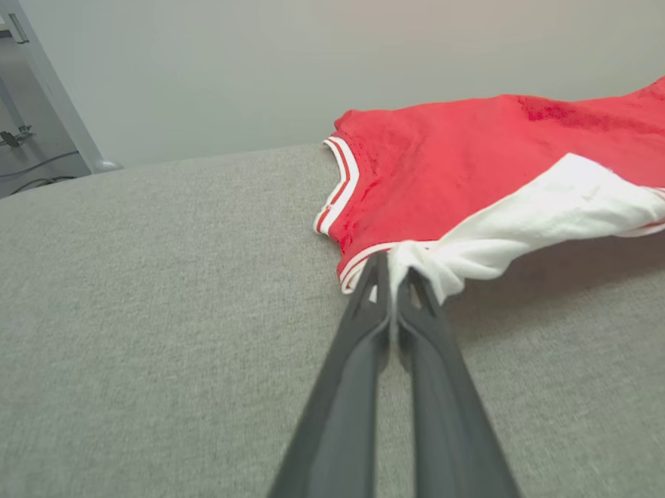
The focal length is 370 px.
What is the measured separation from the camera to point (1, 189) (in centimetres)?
110.1

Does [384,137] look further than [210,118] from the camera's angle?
No

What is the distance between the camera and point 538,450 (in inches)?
5.69

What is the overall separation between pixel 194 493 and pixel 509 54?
62.5 cm

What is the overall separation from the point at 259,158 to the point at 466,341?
25.9cm

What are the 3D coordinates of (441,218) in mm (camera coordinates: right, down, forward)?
(71, -20, 228)

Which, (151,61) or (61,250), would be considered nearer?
(61,250)

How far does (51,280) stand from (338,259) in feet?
0.611

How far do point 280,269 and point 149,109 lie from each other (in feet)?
1.492

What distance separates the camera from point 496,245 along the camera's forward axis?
0.118 m

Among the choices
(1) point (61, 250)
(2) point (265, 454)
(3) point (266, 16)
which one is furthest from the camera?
(3) point (266, 16)

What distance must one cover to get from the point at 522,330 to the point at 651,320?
2.85 inches

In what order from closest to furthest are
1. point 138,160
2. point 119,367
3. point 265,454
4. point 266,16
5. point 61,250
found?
point 265,454, point 119,367, point 61,250, point 266,16, point 138,160

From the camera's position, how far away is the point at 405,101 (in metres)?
0.557

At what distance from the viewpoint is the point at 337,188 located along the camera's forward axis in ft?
0.938

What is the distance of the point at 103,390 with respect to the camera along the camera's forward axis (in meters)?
0.191

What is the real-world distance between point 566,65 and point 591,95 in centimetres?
8.7

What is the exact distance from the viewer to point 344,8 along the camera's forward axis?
1.528ft

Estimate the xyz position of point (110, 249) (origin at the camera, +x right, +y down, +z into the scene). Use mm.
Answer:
(-150, 0, 268)

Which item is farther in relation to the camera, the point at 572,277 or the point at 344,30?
the point at 344,30

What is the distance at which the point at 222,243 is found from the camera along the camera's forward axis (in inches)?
10.10

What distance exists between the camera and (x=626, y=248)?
0.210 meters

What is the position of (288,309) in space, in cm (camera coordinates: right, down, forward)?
(-2.3, 3.3, 20.9)
